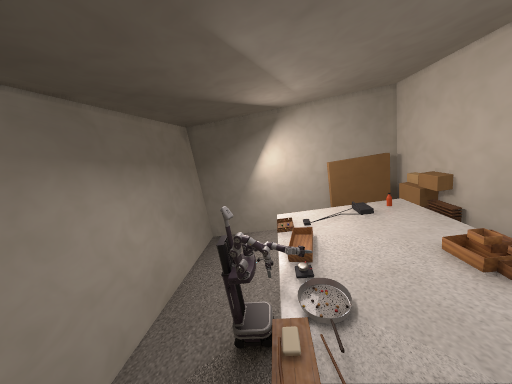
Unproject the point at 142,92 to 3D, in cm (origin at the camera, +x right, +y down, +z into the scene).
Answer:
(-128.1, -112.3, 204.4)

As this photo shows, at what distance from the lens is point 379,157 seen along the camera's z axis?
4001 mm

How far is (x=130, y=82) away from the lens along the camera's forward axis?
177.3 centimetres

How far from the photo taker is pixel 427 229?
213.8 cm

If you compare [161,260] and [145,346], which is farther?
[161,260]

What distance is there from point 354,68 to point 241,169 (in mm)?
2911

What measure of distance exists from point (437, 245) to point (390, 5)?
2157 millimetres

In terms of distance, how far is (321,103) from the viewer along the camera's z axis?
4.03m

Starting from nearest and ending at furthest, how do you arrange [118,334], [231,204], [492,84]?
[118,334], [492,84], [231,204]

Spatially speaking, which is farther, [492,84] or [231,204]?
[231,204]

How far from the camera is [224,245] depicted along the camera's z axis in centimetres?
184.3

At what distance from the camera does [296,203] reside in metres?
4.62

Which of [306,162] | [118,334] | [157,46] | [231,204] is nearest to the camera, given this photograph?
[157,46]

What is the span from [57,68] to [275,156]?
3612mm

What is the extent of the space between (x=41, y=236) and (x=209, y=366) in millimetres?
2009

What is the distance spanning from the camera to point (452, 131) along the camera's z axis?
2.77 m

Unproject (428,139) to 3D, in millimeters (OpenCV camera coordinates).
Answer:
(3068, -934, 3223)

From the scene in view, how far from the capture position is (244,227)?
16.123 ft

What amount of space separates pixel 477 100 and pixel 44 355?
533.2 centimetres

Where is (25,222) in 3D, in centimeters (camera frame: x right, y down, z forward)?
(-185.7, 24.6, 146.0)

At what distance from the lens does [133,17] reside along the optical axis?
104.2 centimetres

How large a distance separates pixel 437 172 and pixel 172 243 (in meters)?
4.78

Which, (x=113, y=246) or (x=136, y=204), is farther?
(x=136, y=204)
